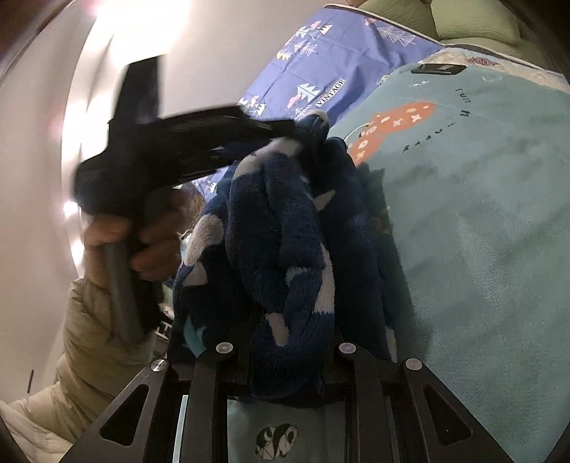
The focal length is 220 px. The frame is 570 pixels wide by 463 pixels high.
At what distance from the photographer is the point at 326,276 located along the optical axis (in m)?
0.092

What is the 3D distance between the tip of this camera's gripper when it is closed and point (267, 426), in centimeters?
10.3

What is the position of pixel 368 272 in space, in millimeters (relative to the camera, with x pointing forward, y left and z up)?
(113, -44, -12)

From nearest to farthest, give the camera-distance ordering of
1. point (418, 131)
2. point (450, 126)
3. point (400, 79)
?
point (450, 126) → point (418, 131) → point (400, 79)

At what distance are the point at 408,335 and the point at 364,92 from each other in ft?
2.650

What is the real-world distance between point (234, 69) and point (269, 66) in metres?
0.228

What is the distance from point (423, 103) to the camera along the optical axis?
0.206 m

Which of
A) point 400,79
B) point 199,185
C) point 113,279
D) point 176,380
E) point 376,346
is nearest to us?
point 176,380

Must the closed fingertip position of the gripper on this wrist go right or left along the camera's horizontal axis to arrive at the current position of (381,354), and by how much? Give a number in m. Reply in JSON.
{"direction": "right", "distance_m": 0.045}

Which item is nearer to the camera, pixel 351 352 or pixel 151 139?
pixel 351 352

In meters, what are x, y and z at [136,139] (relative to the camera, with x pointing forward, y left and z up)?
(0.093, 0.086, 0.064)

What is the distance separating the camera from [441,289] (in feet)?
0.316

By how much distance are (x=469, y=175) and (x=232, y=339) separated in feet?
0.591

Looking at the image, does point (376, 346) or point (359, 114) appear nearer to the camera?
point (376, 346)

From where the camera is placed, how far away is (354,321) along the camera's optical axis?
0.104 metres

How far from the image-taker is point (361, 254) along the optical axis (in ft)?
0.390

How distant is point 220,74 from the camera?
990 mm

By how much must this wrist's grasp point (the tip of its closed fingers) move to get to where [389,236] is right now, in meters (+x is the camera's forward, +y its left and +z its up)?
(0.019, -0.074, 0.047)

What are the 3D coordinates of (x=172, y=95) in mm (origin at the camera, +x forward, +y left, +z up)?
(1069, 772, 1048)

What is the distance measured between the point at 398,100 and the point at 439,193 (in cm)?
27.7

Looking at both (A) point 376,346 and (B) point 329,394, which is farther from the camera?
(A) point 376,346

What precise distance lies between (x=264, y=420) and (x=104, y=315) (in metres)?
0.150

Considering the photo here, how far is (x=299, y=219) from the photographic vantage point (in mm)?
102

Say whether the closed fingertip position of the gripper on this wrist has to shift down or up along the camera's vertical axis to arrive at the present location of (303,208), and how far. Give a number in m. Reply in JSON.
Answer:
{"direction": "up", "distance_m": 0.057}

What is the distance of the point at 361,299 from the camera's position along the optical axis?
0.107 meters

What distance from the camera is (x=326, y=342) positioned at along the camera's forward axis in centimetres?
7.8

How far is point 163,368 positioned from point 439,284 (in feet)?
0.449
